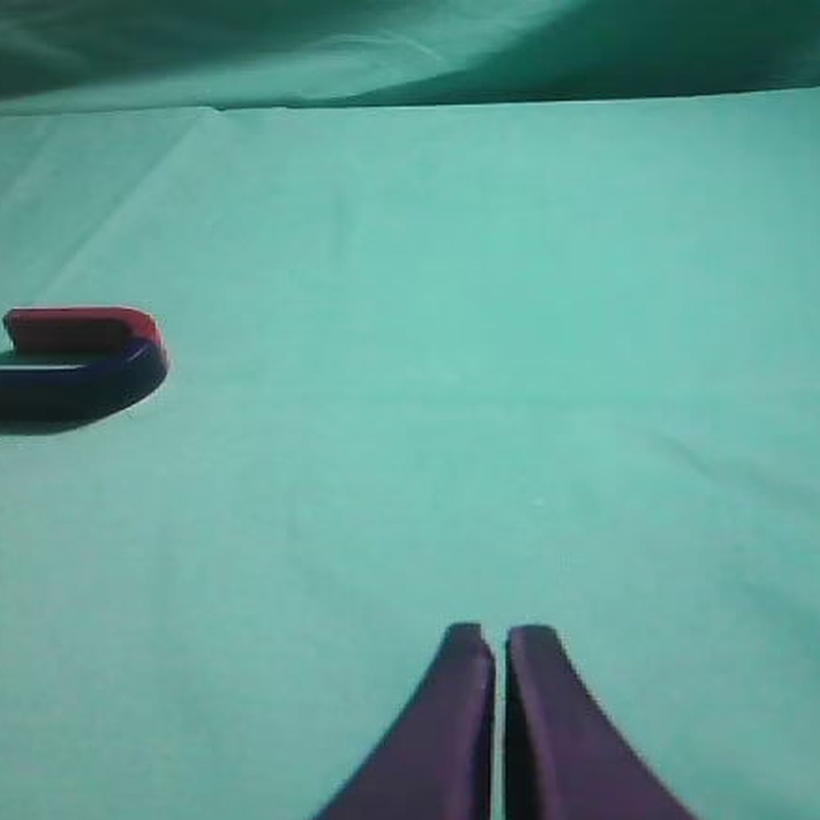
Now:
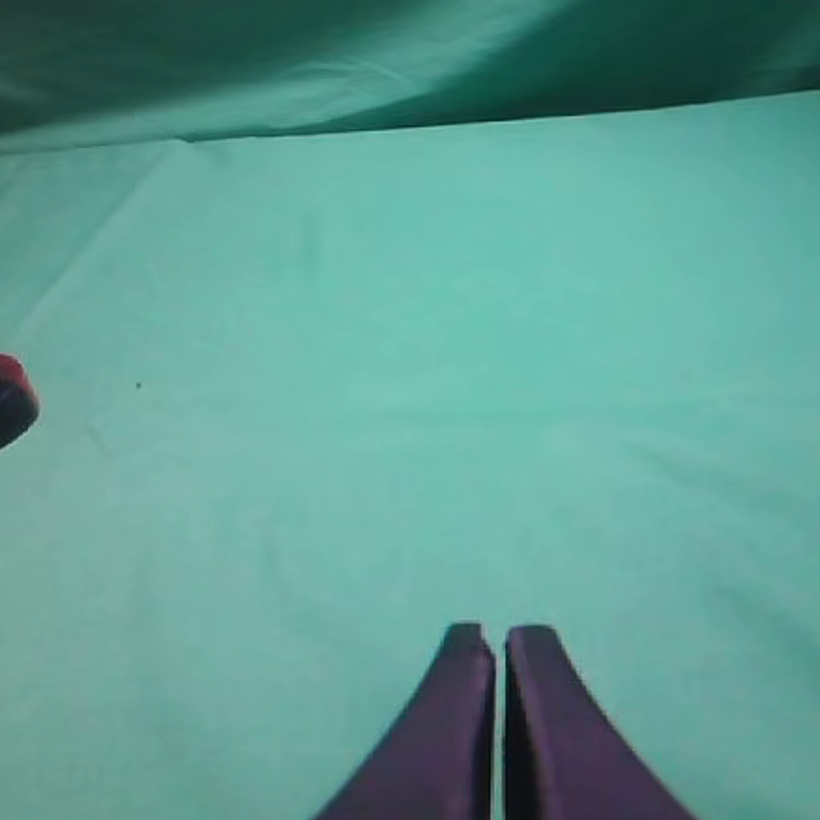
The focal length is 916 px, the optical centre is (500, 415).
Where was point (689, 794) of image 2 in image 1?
[700, 787]
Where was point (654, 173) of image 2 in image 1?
[686, 161]
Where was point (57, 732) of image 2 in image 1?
[76, 694]
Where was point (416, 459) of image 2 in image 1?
[438, 440]
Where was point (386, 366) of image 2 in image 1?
[411, 345]
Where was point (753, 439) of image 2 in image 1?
[777, 436]
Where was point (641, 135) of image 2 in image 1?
[674, 123]
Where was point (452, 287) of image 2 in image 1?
[479, 268]
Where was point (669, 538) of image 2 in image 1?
[689, 531]
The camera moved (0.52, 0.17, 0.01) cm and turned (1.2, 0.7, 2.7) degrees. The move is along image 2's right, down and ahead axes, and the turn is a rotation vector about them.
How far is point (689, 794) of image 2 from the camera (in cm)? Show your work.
Match in image 1: (700, 787)
Lens distortion: small
Corrected for the turn = (700, 787) rotated by (-1.2, -0.7, -2.7) degrees = (708, 799)
Disparity in x = 708 - 689 = 19 px
Pixels from centre = 708 - 500 = 208 px
Depth = (focal length * move right - pixels from centre * move ahead) / disparity = (916 * 0.52 - 208 * 0.01) / 19 = (476.32 - 2.08) / 19 = 474.24 / 19 = 25.0 cm
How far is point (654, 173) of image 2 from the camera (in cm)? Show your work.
Match in image 1: (686, 161)
Lens distortion: small
Corrected for the turn = (686, 161) rotated by (-1.2, -0.7, -2.7) degrees = (662, 174)
Disparity in x = 662 - 654 = 8 px, too small to triangulate
Estimated depth ≈ 55.2 cm
